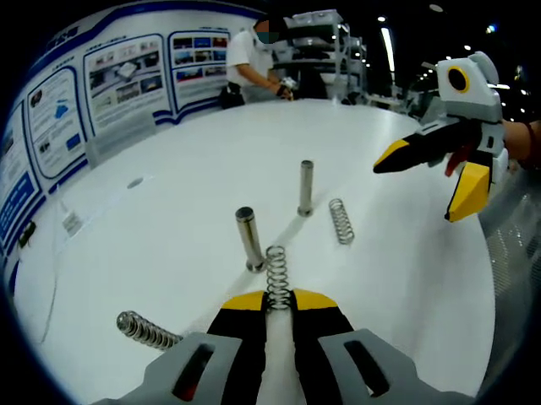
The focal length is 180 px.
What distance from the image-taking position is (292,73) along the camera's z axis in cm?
252.7

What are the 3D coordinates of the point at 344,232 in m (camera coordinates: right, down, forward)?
(0.069, 0.025, 0.164)

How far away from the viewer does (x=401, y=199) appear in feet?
0.648

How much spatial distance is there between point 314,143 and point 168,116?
2.073m

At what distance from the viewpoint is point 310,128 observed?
47.2 centimetres

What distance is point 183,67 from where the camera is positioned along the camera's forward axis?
144.9 cm

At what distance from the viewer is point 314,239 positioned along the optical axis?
16.1cm

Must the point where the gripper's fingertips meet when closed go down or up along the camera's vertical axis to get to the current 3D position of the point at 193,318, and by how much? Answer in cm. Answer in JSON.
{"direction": "down", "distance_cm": 2.5}

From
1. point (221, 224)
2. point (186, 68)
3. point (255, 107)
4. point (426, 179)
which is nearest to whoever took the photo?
point (221, 224)

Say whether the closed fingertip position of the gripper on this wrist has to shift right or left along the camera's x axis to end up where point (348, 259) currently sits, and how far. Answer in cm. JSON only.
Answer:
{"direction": "right", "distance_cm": 6.1}

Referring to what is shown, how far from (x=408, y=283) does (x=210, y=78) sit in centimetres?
262.8

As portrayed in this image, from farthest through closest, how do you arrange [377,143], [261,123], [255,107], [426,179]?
[255,107] > [261,123] > [377,143] > [426,179]

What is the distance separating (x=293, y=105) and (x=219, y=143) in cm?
77.9

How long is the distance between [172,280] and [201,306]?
0.039 m

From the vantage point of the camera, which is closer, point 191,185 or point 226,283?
point 226,283

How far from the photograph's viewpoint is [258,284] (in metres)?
0.128

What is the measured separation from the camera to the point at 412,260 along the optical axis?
12.6 centimetres

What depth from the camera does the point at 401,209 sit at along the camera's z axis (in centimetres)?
18.2

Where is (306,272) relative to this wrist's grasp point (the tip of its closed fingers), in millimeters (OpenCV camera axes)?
(22, -6, 19)

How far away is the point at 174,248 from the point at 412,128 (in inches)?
38.96

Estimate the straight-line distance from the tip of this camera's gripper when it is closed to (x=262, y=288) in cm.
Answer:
1.6

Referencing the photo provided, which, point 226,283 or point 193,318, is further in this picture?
point 226,283

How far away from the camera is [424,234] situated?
146mm

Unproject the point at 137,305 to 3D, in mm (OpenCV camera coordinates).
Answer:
(-121, 87, 106)

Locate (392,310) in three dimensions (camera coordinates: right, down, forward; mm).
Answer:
(89, 79, 96)

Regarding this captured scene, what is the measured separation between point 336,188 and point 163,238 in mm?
219
